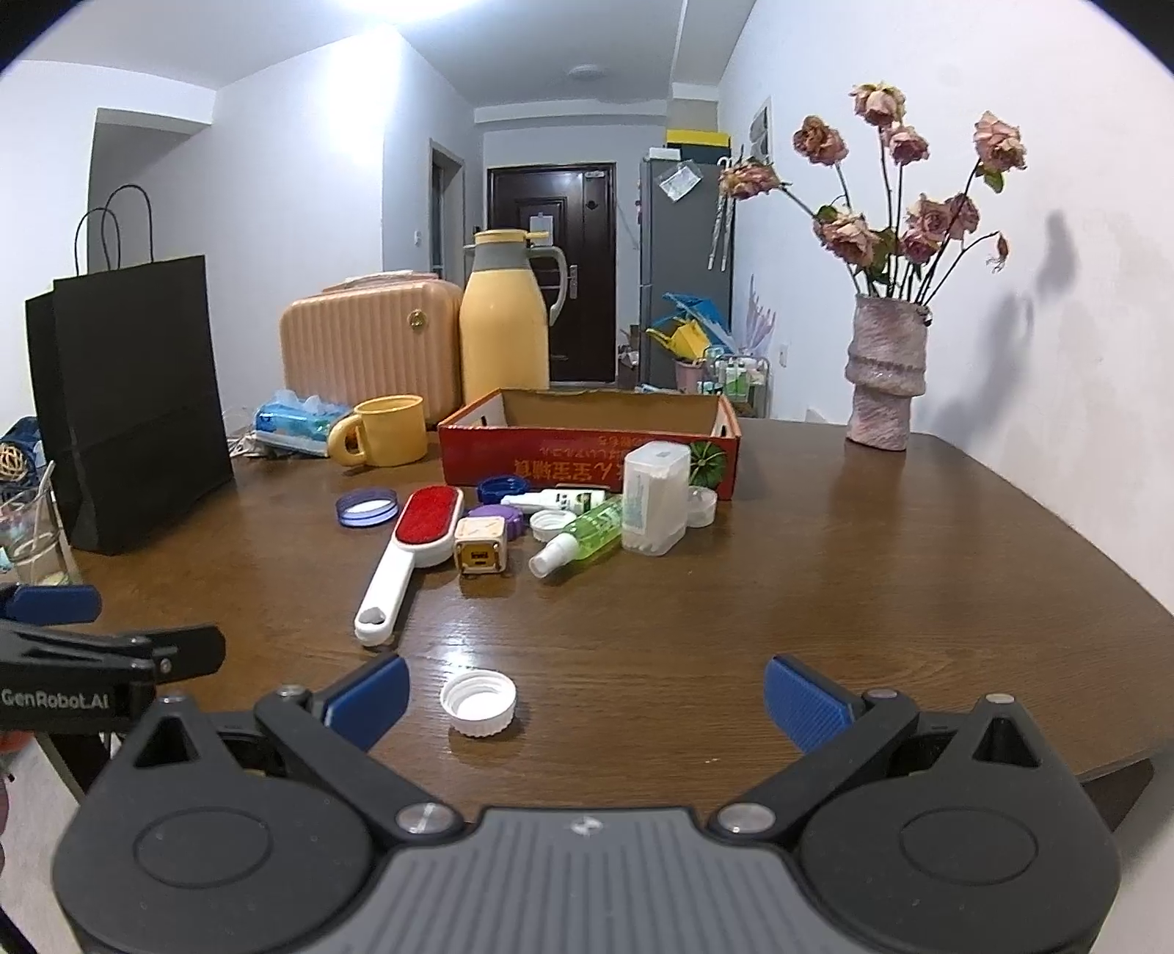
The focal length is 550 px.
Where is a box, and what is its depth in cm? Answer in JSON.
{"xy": [556, 439], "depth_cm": 57.0}
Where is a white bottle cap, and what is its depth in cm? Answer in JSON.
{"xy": [560, 551], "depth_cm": 42.7}
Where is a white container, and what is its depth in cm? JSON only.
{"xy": [654, 468], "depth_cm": 43.7}
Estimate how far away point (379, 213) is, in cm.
251.5
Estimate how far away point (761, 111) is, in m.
1.906
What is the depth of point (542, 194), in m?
4.294
